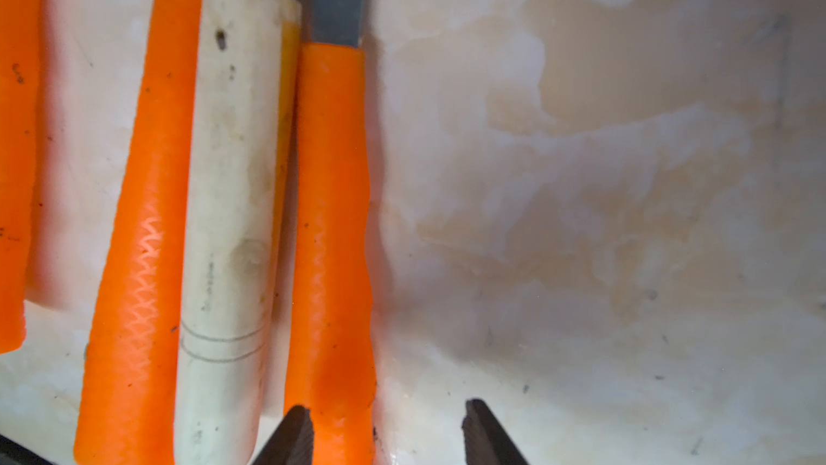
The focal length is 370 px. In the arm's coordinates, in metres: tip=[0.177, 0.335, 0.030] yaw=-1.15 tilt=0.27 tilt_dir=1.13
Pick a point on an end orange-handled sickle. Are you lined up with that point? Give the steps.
End orange-handled sickle: pixel (330, 382)
Spot straight below the gripper: (403, 375)
Offset right in the picture ~ -0.018 m
Offset up in the picture ~ 0.007 m
Picture right, in the arm's axes = (cos(yaw), sin(yaw)) = (cos(-1.15), sin(-1.15)) = (0.408, -0.913)
Picture up, in the arm's axes = (-sin(yaw), cos(yaw)) = (0.913, 0.408)
Move = offset right * picture right + offset up * picture up = -0.018 * (0.408, -0.913) + 0.007 * (0.913, 0.408) = (-0.001, 0.019) m
Goal = tip + move = (0.177, 0.335) + (-0.001, 0.019) = (0.176, 0.354) m
Distance to move = sqrt((-0.001)**2 + 0.019**2) = 0.019 m
Lined up (within 0.02 m)? 0.019 < 0.02, so yes
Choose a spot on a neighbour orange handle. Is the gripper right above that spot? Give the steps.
Neighbour orange handle: pixel (124, 434)
Spot straight below the gripper: (403, 375)
Offset right in the picture ~ -0.082 m
Offset up in the picture ~ -0.014 m
Picture right, in the arm's axes = (cos(yaw), sin(yaw)) = (cos(-1.15), sin(-1.15)) = (0.408, -0.913)
Picture up, in the arm's axes = (-sin(yaw), cos(yaw)) = (0.913, 0.408)
Move = offset right * picture right + offset up * picture up = -0.082 * (0.408, -0.913) + (-0.014) * (0.913, 0.408) = (-0.046, 0.069) m
Goal = tip + move = (0.177, 0.335) + (-0.046, 0.069) = (0.131, 0.404) m
Distance to move = sqrt((-0.046)**2 + 0.069**2) = 0.083 m
Lined up (within 0.02 m)? 0.083 >= 0.02, so no
